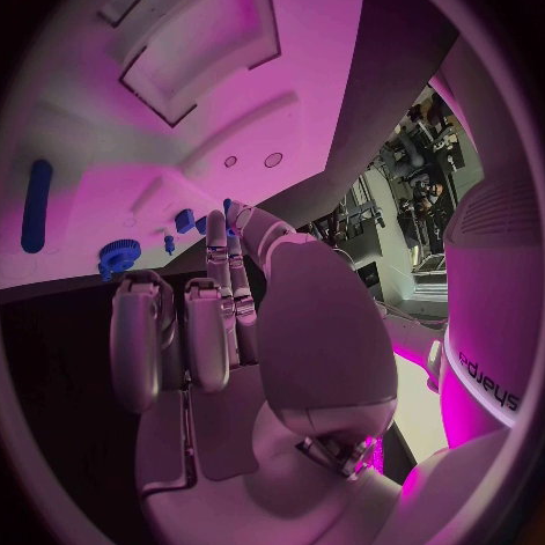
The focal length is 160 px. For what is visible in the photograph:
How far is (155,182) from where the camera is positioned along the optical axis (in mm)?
106

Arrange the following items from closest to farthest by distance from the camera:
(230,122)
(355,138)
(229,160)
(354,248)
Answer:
1. (230,122)
2. (229,160)
3. (355,138)
4. (354,248)

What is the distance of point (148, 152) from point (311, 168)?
0.216 m

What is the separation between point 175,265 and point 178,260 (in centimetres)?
3.2

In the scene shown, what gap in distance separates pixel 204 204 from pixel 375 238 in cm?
162.6

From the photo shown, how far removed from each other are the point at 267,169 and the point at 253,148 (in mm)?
45

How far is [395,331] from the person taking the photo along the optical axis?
0.364 meters

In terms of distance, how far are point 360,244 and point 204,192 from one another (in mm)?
1561

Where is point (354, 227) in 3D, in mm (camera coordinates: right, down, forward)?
(819, -358, 1405)

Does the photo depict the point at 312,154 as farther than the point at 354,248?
No

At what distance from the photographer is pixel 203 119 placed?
0.082 m

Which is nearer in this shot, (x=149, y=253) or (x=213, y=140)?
(x=213, y=140)

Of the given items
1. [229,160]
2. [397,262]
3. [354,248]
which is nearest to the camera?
[229,160]

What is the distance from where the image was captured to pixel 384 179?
239.5 centimetres

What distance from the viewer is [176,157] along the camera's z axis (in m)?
0.099

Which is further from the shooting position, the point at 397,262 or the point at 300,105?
the point at 397,262

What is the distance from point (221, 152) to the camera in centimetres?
11.3

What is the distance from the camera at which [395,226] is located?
253.1 centimetres

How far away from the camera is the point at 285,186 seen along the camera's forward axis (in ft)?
0.794

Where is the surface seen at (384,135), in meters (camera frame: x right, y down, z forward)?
(0.190, -0.183, 0.183)

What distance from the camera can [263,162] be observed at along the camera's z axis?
15.3 centimetres

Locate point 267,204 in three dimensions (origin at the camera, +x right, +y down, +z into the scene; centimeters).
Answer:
(-0.9, -10.6, 29.0)

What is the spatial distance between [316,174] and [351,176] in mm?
138
